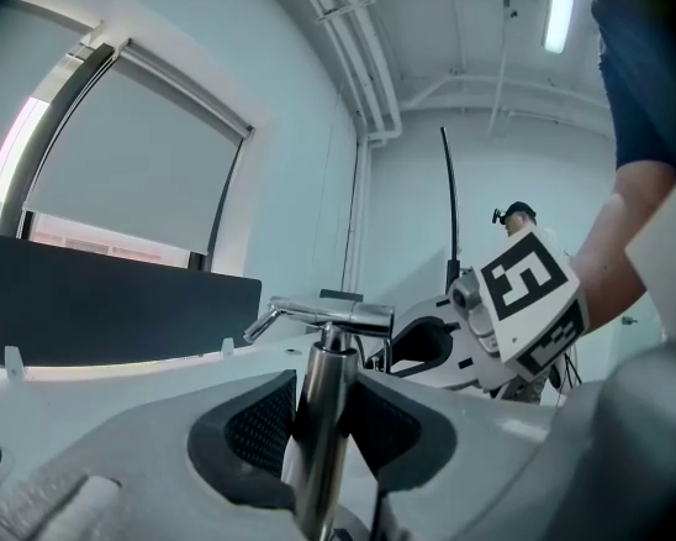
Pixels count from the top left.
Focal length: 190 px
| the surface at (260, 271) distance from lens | 723 millimeters |
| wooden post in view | Nope |
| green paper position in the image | Not in view |
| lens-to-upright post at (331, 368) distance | 76 millimeters |
